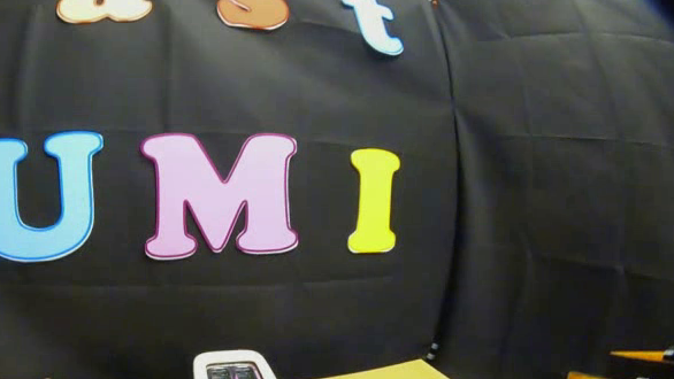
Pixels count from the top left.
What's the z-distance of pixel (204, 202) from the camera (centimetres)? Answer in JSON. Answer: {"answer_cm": 78.9}
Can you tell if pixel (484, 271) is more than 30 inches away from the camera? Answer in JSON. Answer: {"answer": true}
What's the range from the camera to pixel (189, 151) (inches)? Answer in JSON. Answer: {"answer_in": 30.8}
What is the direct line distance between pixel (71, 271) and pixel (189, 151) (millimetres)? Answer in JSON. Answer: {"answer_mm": 411}
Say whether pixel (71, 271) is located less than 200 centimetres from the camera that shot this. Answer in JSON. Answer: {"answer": true}
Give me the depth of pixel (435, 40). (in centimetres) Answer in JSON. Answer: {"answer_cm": 118.7}
